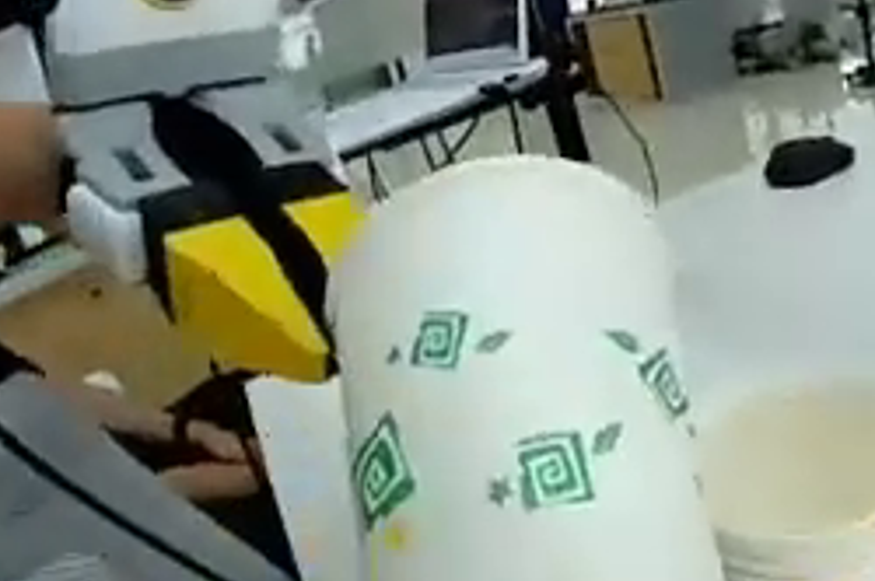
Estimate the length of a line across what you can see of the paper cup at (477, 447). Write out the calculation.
Real size ≈ 6.0 cm
Edge pixels: (348, 465), (687, 418)
Apparent size = √((687 − 348)² + (465 − 418)²) = 342 px
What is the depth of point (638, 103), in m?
5.053
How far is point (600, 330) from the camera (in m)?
0.124
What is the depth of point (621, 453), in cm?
11.2
